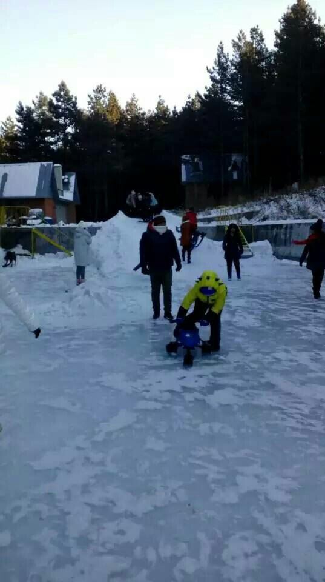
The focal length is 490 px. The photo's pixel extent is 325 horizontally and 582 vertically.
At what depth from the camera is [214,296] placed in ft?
20.2

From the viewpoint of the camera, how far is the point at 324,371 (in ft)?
18.2

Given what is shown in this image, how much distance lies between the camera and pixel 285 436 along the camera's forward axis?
3879 mm

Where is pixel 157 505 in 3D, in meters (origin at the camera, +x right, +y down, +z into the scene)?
(-0.03, 1.29, 2.97)

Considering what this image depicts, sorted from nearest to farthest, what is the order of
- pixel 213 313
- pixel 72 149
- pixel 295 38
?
pixel 213 313 → pixel 295 38 → pixel 72 149

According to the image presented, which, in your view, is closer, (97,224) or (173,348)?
(173,348)

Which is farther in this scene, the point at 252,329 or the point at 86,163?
the point at 86,163

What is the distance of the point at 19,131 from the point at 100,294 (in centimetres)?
5034

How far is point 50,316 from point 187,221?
8549mm

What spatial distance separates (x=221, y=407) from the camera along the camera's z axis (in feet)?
14.8

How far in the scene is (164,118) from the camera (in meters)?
58.1

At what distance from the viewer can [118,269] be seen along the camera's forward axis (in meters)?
17.9

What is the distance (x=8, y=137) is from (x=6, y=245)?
37.5 metres

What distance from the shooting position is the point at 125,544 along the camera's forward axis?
103 inches

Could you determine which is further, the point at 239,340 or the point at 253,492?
the point at 239,340

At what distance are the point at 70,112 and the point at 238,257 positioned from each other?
148ft

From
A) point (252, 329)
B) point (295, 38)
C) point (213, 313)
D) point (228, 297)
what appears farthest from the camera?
point (295, 38)

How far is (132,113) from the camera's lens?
200 feet

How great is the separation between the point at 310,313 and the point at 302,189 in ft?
68.3

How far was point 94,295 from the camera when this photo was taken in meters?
9.77

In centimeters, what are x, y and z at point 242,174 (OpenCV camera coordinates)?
(701, -1009, 4303)

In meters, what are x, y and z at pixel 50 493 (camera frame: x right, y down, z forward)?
(-0.71, 1.29, 3.14)

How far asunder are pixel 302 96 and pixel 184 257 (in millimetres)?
22404
